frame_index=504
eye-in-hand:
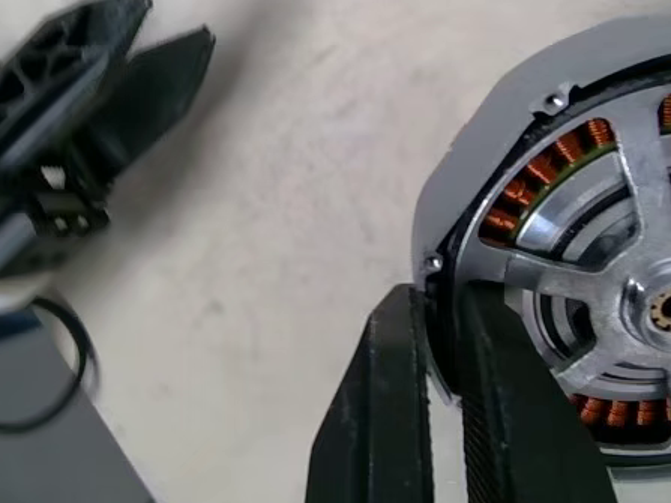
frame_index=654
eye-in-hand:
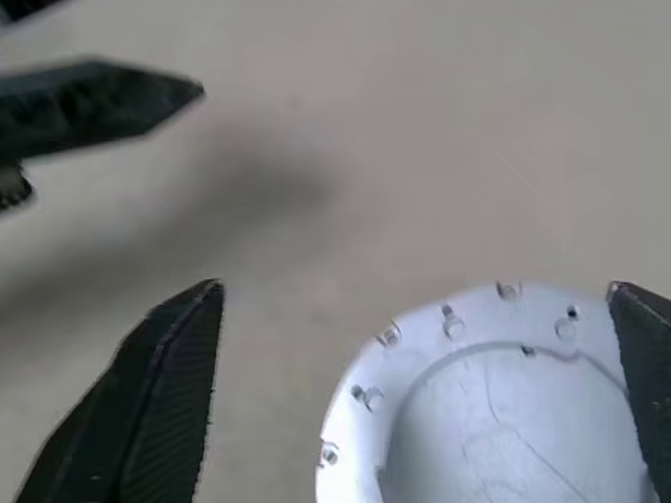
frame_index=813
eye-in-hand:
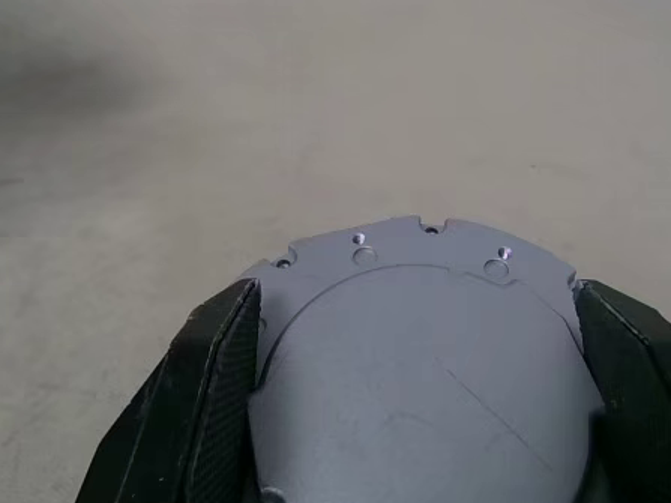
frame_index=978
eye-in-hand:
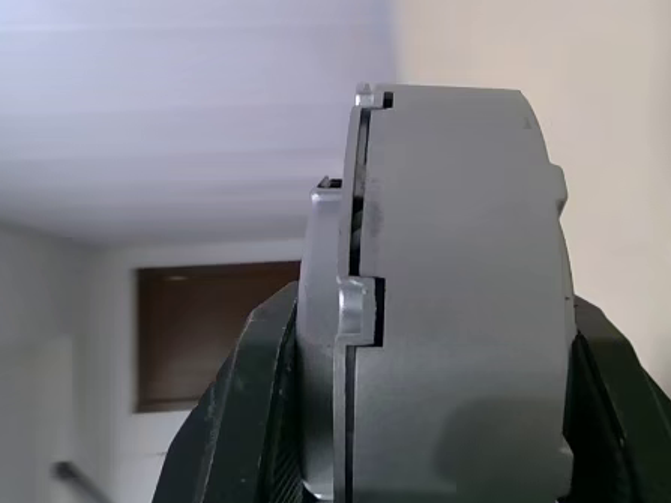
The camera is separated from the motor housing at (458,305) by 6.9 centimeters.
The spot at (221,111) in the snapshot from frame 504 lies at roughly 21.9 centimeters from the camera.
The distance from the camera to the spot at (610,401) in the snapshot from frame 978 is 7.0 centimeters.
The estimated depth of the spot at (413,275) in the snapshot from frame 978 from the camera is 7.0 centimeters.
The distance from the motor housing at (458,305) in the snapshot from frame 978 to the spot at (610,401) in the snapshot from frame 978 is 2.1 centimeters.
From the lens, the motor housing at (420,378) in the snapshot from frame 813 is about 9.1 centimeters away.
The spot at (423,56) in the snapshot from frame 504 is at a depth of 17.5 centimeters.
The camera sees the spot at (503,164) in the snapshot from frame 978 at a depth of 7.8 centimeters.
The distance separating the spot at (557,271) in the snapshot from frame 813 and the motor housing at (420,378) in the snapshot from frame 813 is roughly 3.5 centimeters.
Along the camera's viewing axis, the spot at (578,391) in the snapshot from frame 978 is 7.5 centimeters out.
